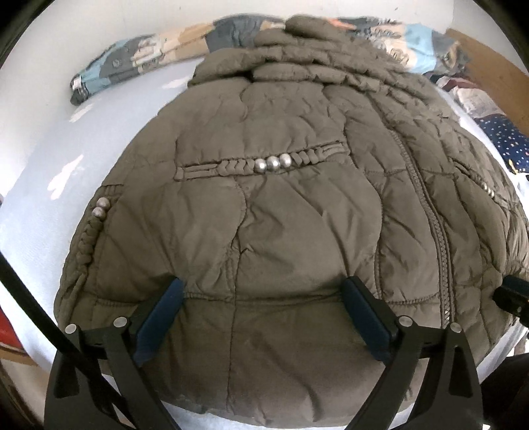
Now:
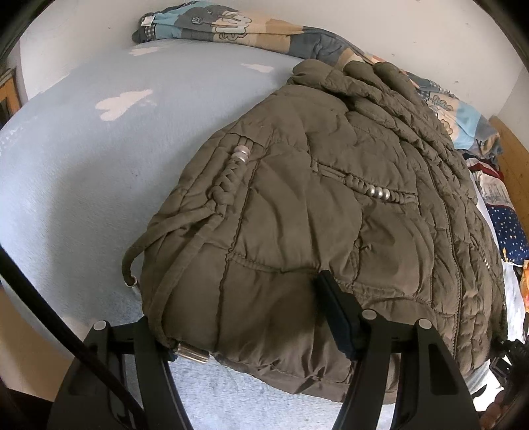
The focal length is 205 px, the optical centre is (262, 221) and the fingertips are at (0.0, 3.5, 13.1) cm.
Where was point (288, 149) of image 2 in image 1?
[148, 171]
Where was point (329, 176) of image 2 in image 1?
[195, 177]
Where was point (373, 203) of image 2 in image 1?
[264, 181]
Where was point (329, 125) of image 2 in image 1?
[205, 115]
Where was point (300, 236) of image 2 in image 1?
[151, 265]
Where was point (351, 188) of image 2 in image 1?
[228, 175]
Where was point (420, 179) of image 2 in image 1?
[351, 118]
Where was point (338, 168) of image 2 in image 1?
[206, 161]
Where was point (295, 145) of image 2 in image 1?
[156, 162]
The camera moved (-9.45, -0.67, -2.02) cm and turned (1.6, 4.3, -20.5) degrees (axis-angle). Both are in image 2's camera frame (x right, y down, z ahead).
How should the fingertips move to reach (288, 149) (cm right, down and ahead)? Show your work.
Same point in image 1: (148, 171)
Lens distortion: too large to triangulate
Estimated depth ≈ 14.2 cm
Right of the camera ≈ 1.8 cm
Down from the camera ≈ -5.3 cm
From the fingertips = (right, down, depth) - fingertips = (1.8, -5.3, 14.2) - (0.0, 3.5, 13.1) = (1.8, -8.8, 1.1) cm
Would closing now pinch that exact spot? no
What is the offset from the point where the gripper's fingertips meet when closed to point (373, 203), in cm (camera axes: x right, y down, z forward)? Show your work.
Same point in image 1: (264, 181)
Lens distortion: too large to triangulate
Estimated depth ≈ 14.7 cm
Right of the camera ≈ 8.9 cm
Down from the camera ≈ -1.5 cm
From the fingertips = (right, down, depth) - fingertips = (8.9, -1.5, 14.7) - (0.0, 3.5, 13.1) = (8.9, -5.0, 1.6) cm
Would closing now pinch that exact spot? no
